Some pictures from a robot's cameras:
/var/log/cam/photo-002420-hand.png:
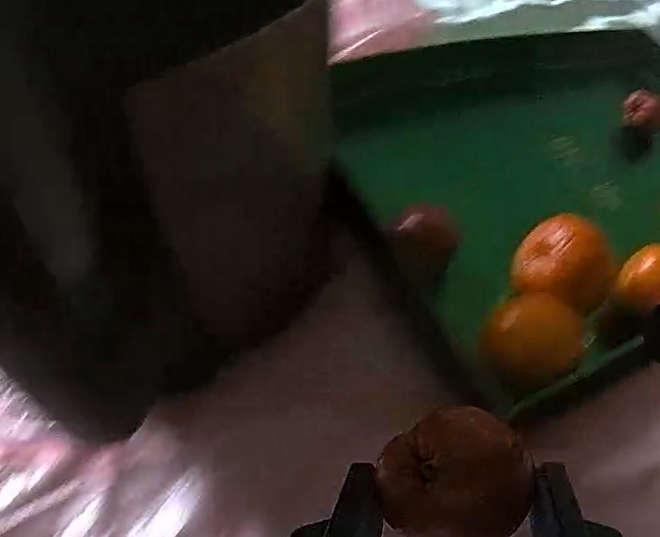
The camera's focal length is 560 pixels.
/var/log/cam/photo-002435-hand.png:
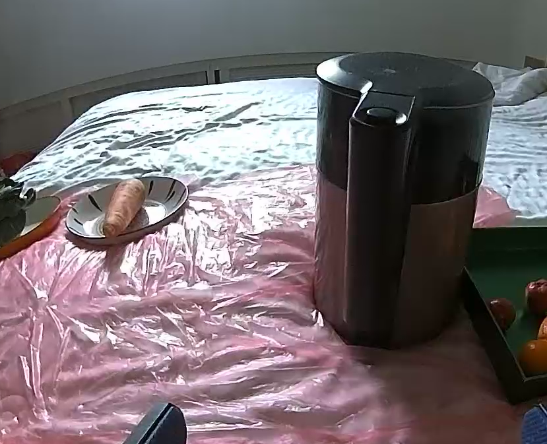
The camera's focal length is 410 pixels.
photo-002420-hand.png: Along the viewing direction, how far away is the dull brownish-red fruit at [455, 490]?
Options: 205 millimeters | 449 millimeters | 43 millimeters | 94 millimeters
94 millimeters
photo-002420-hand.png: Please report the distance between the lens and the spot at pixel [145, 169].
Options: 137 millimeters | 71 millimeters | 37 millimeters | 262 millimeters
137 millimeters
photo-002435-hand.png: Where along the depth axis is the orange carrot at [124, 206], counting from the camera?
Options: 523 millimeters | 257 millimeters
523 millimeters
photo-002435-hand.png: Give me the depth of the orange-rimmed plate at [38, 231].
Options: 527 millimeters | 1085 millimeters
527 millimeters
